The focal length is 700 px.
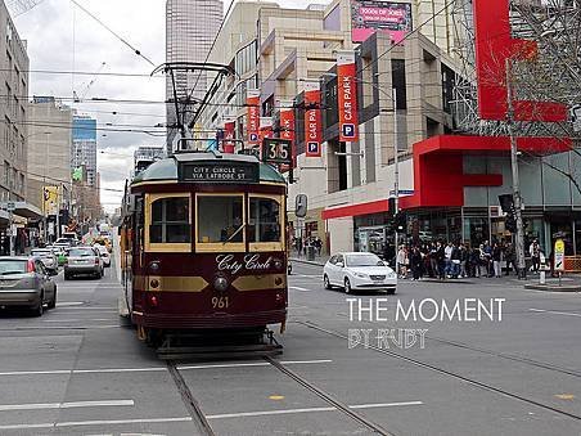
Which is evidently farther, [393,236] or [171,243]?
[393,236]

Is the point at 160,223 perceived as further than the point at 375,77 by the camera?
No

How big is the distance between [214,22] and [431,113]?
22.8 metres

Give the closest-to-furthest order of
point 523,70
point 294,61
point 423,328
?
1. point 423,328
2. point 523,70
3. point 294,61

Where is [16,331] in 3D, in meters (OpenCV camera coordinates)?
(-5.99, 2.47, 15.11)

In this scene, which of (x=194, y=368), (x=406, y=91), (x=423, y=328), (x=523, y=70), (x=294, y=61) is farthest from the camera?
(x=294, y=61)

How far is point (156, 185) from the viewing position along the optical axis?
1067 centimetres

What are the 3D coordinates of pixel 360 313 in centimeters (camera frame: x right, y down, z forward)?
(189, 257, 1905)

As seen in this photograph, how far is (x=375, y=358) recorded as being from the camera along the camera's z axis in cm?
1126

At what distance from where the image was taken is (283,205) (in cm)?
1142

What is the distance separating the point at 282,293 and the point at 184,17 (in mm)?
15641

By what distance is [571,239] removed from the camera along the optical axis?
41155mm

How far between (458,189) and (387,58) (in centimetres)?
1279

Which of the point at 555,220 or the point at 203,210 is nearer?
the point at 203,210

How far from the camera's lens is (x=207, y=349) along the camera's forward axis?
11.2 meters

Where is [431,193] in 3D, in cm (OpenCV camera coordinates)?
(759, -132, 3834)

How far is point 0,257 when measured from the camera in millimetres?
18643

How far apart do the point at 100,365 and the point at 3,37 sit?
6610cm

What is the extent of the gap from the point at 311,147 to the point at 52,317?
114 feet

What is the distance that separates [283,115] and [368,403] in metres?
51.7

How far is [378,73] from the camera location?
152ft

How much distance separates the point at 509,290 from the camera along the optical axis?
1074 inches

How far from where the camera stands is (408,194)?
127ft
